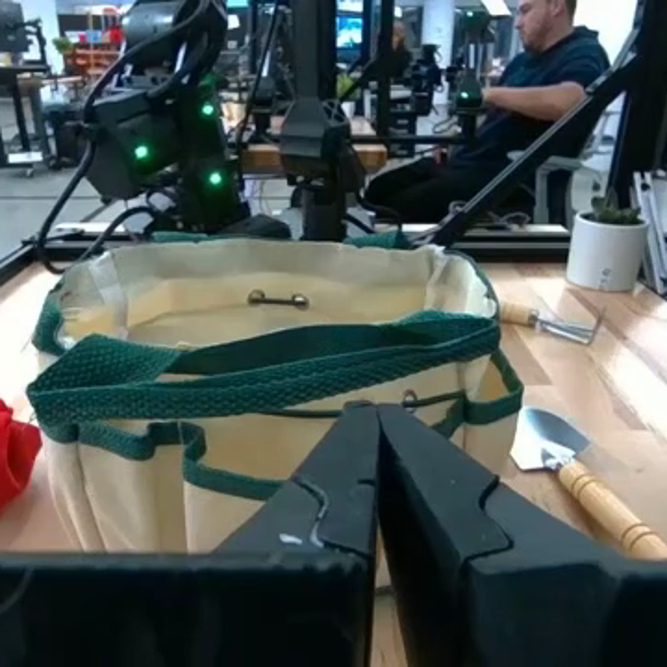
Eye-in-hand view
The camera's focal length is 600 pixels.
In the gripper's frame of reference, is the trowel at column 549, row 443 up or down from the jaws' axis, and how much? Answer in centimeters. Down by 14.6cm
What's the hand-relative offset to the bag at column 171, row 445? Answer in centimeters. Left by 5.7cm, then down by 4.0cm, then forward by 6.8cm
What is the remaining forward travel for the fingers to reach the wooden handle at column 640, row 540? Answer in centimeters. 14.3cm
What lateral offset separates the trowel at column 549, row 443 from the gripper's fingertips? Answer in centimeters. Right by 14.1cm
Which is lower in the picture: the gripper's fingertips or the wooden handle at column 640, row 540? The wooden handle at column 640, row 540
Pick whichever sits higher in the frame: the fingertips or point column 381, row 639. The fingertips
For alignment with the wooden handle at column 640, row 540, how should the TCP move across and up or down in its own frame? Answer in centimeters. Right by 14.4cm, then down by 13.5cm
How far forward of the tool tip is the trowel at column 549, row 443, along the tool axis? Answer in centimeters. 25.4cm
